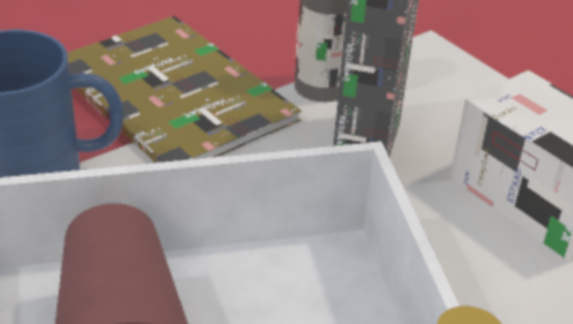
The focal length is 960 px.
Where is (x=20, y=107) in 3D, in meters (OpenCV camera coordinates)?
(-0.181, -0.037, 0.648)

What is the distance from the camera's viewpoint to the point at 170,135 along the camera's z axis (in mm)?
758

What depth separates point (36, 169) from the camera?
2.241ft

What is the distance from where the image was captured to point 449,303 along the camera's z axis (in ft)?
1.766

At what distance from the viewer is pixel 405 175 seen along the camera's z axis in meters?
0.748

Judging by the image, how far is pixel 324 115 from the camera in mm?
806

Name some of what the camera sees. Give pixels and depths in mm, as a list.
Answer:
- bottle (324, 15): 771 mm
- cup (110, 295): 517 mm
- box (551, 164): 661 mm

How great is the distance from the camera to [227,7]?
948mm

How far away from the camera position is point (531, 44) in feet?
3.002

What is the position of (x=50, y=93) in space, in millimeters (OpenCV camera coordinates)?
(-163, -48, 659)

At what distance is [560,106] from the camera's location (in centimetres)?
70.2
